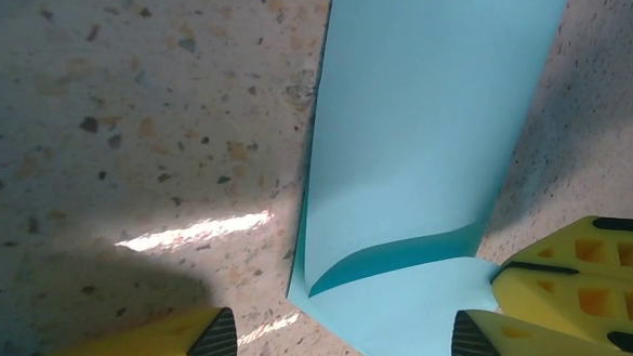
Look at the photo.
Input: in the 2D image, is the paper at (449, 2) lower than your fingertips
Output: No
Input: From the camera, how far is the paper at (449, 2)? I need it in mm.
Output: Roughly 109 mm
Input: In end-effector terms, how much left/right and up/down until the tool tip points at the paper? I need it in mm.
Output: 27 mm right; 63 mm up
